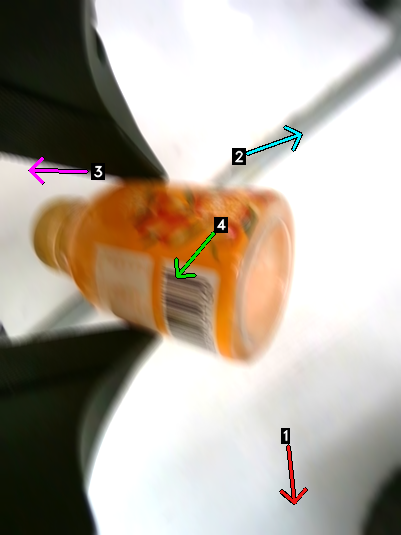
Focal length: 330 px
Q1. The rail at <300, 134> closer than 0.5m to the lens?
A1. yes

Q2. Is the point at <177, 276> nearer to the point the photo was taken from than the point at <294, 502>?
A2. yes

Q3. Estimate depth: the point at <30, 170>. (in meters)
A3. 0.298

